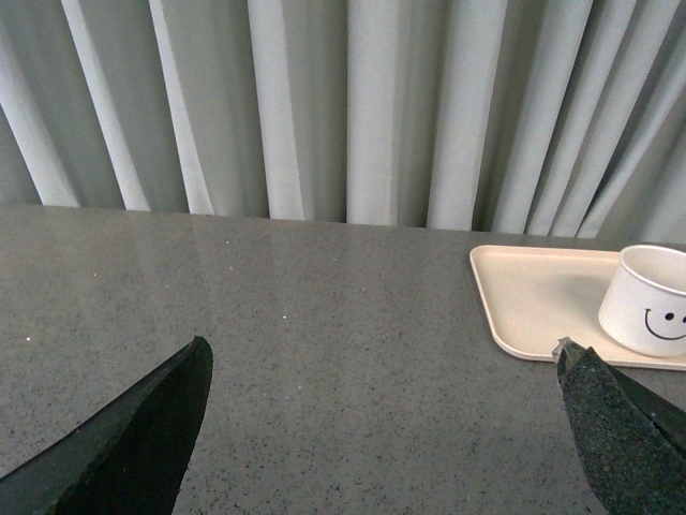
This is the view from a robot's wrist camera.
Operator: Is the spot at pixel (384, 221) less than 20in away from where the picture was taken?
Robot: no
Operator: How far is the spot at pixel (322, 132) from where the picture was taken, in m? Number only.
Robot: 0.659
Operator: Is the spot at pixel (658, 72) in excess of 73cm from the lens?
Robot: no
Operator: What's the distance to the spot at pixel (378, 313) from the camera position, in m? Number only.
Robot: 0.500
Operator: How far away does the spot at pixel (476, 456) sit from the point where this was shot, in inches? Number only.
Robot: 13.4
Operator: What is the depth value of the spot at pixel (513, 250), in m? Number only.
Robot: 0.617
